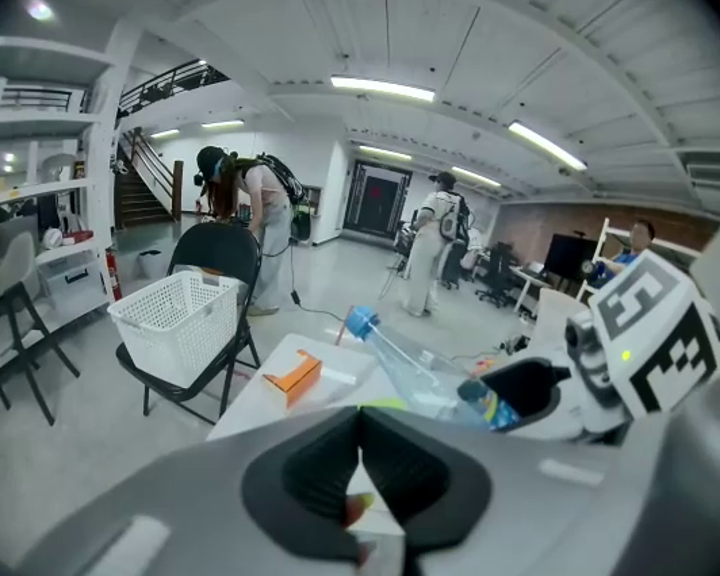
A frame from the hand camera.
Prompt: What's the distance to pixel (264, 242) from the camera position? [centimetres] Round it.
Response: 147 cm

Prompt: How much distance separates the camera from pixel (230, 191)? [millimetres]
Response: 1190 mm

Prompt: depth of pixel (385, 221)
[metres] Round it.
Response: 6.02 m

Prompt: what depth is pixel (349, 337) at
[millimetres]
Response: 1571 mm

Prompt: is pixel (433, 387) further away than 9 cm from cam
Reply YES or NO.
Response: YES

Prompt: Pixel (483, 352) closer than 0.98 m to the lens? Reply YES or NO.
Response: NO

